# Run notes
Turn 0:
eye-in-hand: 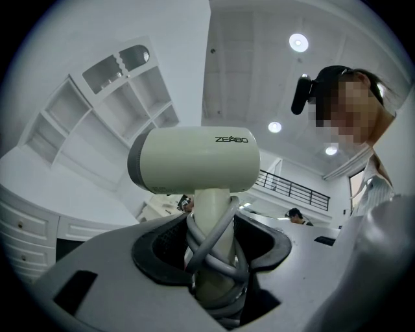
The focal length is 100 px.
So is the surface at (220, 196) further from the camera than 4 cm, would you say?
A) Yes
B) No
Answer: A)
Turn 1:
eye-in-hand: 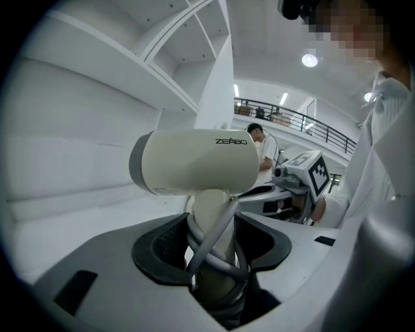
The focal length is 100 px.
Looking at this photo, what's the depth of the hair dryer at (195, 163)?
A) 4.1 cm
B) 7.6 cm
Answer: B)
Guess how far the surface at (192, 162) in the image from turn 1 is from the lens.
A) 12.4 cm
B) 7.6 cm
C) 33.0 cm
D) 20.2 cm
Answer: B)
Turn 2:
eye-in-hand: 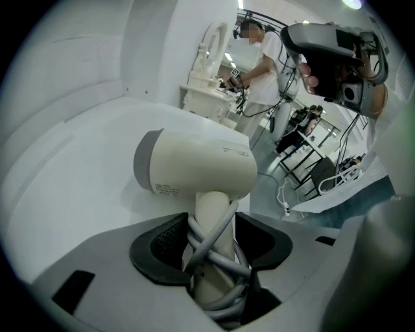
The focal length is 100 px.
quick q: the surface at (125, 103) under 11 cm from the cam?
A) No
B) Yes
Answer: A)
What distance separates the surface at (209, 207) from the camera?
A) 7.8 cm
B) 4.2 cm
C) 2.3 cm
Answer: A)
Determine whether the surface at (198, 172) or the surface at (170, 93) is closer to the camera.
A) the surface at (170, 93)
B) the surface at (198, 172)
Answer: B)
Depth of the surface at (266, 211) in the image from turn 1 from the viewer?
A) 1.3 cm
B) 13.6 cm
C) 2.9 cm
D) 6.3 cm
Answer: B)
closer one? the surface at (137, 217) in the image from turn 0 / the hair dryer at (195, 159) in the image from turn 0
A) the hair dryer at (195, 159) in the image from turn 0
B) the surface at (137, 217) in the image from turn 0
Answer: A)
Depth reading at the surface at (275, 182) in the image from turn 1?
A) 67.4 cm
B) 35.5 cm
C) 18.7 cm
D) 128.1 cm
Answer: C)
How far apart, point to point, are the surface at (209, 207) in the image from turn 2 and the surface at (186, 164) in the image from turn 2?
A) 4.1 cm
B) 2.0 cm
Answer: A)
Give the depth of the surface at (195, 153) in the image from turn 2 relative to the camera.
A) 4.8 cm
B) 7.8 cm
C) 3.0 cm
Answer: B)
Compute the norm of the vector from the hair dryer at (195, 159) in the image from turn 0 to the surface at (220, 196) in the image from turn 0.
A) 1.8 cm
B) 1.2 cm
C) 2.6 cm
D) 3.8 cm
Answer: D)
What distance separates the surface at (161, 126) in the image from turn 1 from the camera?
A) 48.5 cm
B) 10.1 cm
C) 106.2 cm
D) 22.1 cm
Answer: A)
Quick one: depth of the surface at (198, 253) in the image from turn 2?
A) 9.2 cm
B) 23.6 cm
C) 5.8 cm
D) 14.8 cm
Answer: C)
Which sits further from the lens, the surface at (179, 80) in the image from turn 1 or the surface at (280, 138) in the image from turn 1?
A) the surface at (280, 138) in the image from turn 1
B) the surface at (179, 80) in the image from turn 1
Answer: A)
